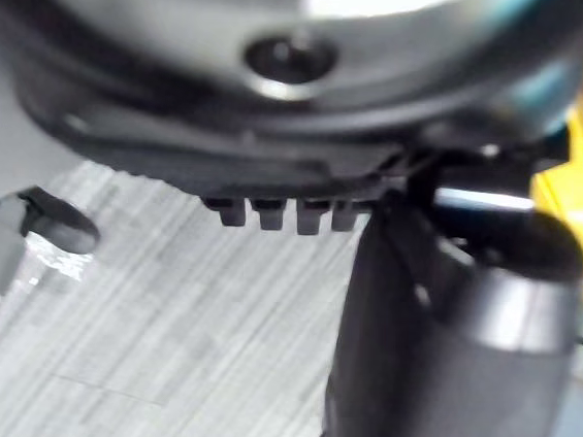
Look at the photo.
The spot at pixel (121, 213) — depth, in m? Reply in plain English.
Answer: The spot at pixel (121, 213) appears at a camera distance of 0.574m.
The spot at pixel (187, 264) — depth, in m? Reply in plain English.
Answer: The spot at pixel (187, 264) appears at a camera distance of 0.651m.
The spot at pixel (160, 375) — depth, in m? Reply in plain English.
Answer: The spot at pixel (160, 375) appears at a camera distance of 0.725m.
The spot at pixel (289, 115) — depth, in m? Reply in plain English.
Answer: The spot at pixel (289, 115) appears at a camera distance of 0.045m.
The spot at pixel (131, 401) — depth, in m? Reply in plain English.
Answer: The spot at pixel (131, 401) appears at a camera distance of 0.722m.
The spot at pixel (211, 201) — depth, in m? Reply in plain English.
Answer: The spot at pixel (211, 201) appears at a camera distance of 0.099m.
